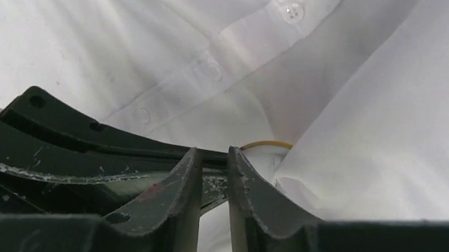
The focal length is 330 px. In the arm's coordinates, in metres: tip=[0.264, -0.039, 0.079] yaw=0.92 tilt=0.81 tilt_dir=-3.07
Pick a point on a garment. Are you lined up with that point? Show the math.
Garment: at (319, 26)
Spot straight below the gripper: (276, 113)
Offset right in the picture ~ 0.021 m
Offset up in the picture ~ 0.053 m
Picture right, in the arm's axes = (cos(yaw), sin(yaw)) = (cos(0.92), sin(0.92)) = (0.606, 0.796)
Picture up, in the arm's axes = (-sin(yaw), cos(yaw)) = (-0.796, 0.606)
Move = offset right * picture right + offset up * picture up = 0.021 * (0.606, 0.796) + 0.053 * (-0.796, 0.606) = (-0.029, 0.049) m
New position = tip + move = (0.264, -0.039) + (-0.029, 0.049) = (0.235, 0.010) m
Distance to move = sqrt((-0.029)**2 + 0.049**2) = 0.057 m
Lined up (within 0.02 m)? 0.057 >= 0.02, so no
